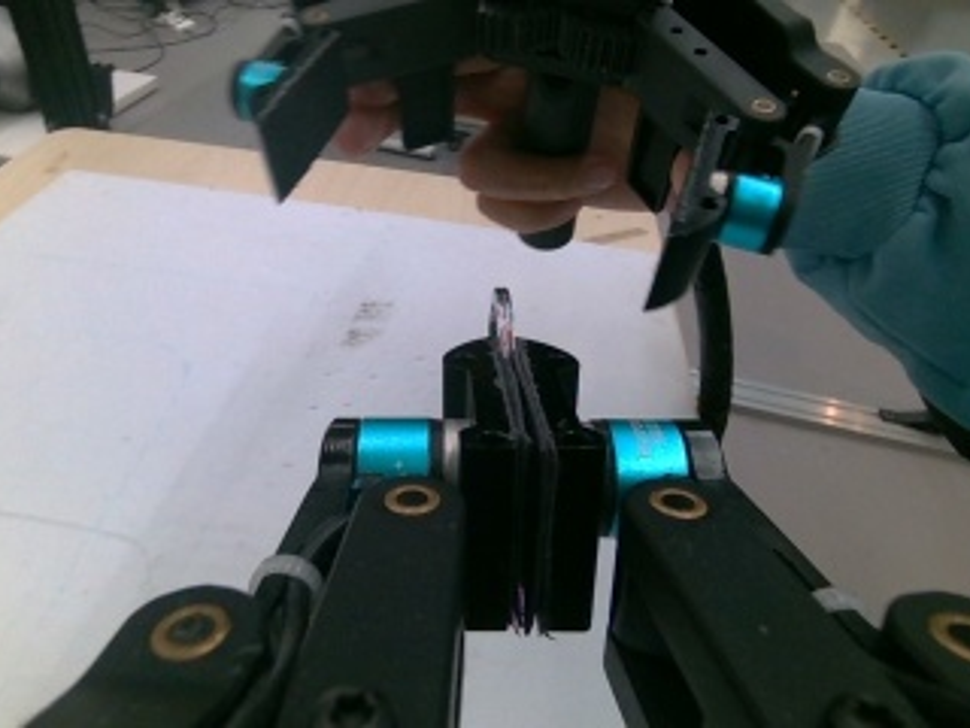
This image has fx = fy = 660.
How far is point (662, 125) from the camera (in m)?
0.166
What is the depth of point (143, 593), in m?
0.286
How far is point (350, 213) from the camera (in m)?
0.540
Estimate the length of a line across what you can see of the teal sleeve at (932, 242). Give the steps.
Physical span: about 14.6 cm
Endpoints: (932, 56), (932, 401)
Apparent span = 401 - 56 = 345 px
